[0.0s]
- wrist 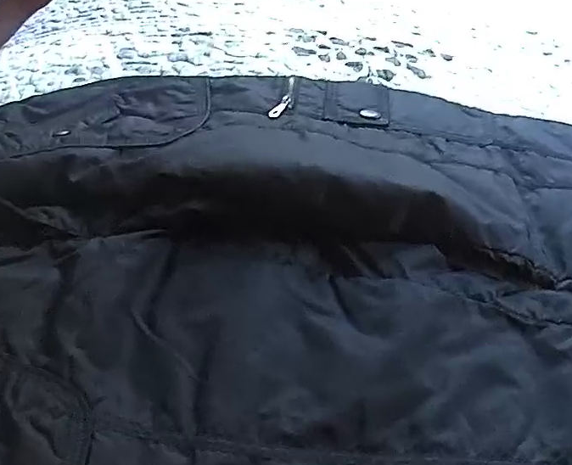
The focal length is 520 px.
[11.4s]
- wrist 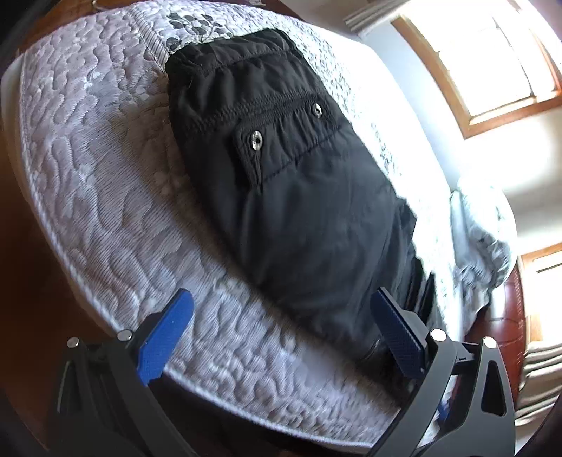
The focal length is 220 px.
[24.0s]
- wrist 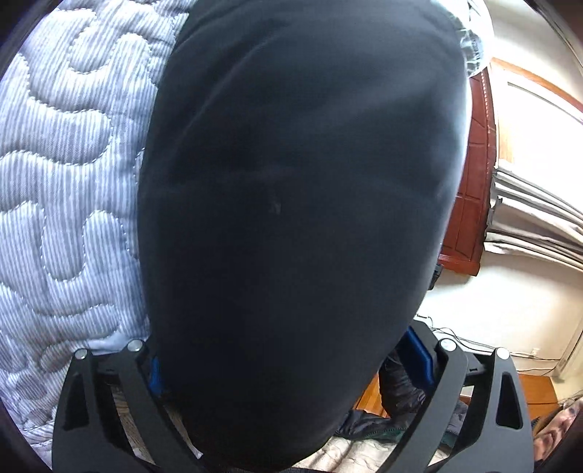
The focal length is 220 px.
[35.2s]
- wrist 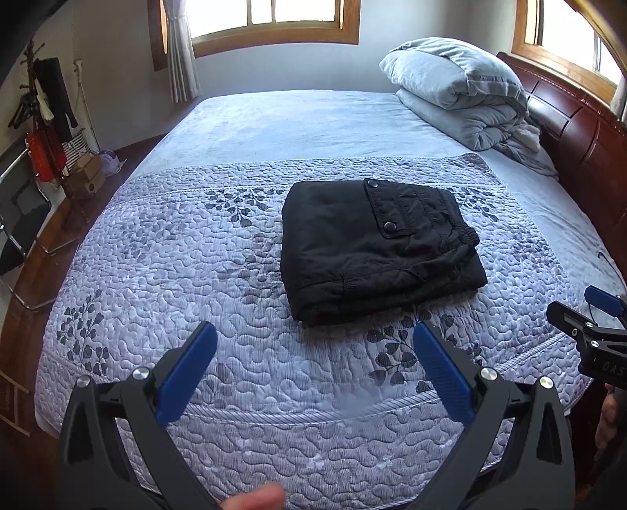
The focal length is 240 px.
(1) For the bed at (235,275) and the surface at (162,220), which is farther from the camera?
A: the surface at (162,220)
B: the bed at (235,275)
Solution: A: the surface at (162,220)
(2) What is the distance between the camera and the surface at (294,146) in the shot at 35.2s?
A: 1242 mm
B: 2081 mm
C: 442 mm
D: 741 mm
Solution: D: 741 mm
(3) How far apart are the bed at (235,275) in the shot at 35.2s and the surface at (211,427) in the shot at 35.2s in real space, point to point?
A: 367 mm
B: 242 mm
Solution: B: 242 mm
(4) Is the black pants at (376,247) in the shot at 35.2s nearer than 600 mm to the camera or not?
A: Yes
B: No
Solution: A: Yes
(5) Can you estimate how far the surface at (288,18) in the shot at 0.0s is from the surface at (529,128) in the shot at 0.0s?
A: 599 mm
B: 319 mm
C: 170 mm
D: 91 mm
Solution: B: 319 mm
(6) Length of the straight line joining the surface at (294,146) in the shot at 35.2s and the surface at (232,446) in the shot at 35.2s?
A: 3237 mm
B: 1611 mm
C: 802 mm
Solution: C: 802 mm
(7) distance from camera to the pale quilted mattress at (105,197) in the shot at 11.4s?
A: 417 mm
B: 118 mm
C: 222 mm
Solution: B: 118 mm
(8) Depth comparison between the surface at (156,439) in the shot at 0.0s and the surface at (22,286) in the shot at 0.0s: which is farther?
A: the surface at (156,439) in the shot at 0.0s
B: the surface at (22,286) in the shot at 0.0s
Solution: B: the surface at (22,286) in the shot at 0.0s
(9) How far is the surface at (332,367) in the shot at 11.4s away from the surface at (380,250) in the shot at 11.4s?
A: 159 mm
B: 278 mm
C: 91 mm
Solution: A: 159 mm
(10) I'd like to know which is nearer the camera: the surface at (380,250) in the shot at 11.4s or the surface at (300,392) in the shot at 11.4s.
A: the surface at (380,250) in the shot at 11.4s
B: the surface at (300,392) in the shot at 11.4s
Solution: B: the surface at (300,392) in the shot at 11.4s
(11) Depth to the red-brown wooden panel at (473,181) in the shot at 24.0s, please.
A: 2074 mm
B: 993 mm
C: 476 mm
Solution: B: 993 mm
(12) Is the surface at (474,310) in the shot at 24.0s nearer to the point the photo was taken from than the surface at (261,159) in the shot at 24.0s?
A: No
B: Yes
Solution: A: No
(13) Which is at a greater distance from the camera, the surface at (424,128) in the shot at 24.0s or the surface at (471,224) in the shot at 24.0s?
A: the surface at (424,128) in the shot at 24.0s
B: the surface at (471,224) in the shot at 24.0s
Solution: B: the surface at (471,224) in the shot at 24.0s
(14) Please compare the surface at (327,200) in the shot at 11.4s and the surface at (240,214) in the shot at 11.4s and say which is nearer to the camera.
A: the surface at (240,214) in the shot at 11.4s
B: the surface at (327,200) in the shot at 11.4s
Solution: A: the surface at (240,214) in the shot at 11.4s
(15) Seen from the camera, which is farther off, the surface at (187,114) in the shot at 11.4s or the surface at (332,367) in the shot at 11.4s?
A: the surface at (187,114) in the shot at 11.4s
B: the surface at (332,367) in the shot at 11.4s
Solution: B: the surface at (332,367) in the shot at 11.4s
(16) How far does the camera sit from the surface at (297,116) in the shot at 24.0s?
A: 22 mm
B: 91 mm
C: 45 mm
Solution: C: 45 mm
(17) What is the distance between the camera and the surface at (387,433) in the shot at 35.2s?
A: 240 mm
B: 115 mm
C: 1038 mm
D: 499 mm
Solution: A: 240 mm
